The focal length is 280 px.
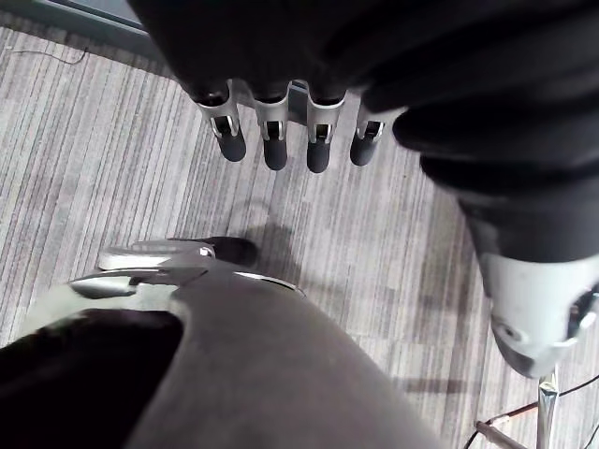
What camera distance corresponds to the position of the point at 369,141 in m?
0.149

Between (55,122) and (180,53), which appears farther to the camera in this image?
(55,122)

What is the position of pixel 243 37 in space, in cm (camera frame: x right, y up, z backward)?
(-1.5, 4.6, -6.7)

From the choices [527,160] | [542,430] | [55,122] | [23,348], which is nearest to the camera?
[527,160]

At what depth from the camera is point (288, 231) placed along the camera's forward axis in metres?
0.627

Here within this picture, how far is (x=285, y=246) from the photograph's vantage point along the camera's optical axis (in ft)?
2.045

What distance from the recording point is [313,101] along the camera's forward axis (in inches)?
4.98

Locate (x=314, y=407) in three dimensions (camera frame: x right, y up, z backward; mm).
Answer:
(2, -46, -76)

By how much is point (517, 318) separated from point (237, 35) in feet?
0.393

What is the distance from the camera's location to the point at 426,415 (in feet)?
2.267

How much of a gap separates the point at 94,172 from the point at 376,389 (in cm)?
63.0

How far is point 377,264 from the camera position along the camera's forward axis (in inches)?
26.79

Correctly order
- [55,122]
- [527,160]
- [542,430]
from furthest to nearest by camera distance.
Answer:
[542,430] > [55,122] > [527,160]

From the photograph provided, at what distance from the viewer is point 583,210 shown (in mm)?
65

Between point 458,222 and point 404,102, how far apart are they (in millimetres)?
782

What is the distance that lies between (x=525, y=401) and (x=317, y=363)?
100.8 cm

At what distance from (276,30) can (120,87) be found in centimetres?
64.2

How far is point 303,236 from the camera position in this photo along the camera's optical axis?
0.636 metres

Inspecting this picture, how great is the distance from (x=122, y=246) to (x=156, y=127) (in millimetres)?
241

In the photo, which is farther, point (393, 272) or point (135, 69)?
point (393, 272)

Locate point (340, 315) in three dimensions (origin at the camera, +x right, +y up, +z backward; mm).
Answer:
(73, -187, -646)

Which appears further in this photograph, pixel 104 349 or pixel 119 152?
pixel 119 152

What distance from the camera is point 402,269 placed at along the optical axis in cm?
69.9
